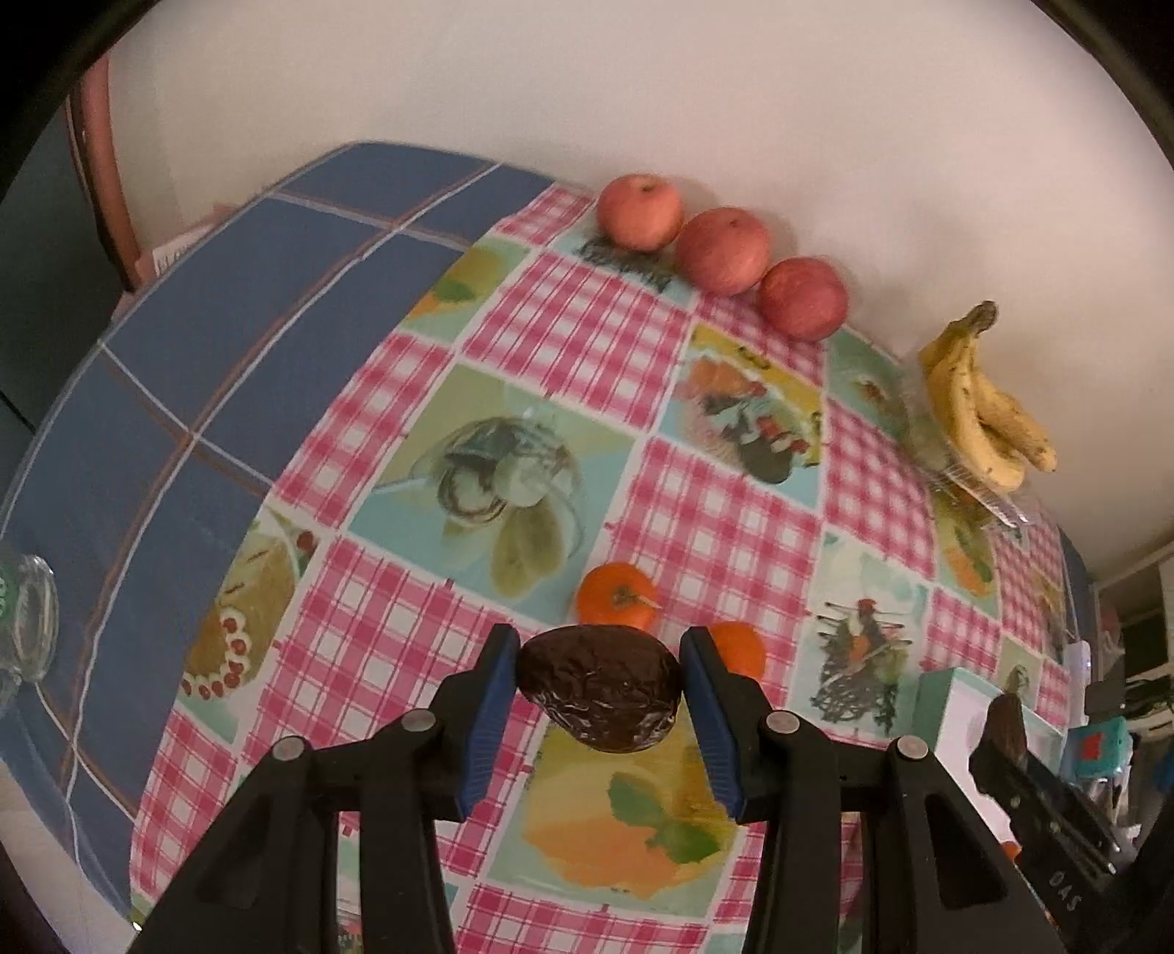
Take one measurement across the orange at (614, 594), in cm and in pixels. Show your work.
Actual size ≈ 3.3 cm
Edges: (578, 590), (656, 599)
Size in pixels = √((656 - 578)² + (599 - 590)²) = 79 px
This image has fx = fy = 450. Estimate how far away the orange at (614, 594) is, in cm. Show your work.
Depth = focal length · actual size / size in pixels = 450 · 3.3 / 79 = 18.8 cm
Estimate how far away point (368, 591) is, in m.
0.185
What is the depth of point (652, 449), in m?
0.249
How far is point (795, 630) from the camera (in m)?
0.231
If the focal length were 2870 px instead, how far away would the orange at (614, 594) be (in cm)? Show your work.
Depth = focal length · actual size / size in pixels = 2870 · 3.3 / 79 = 119.9 cm
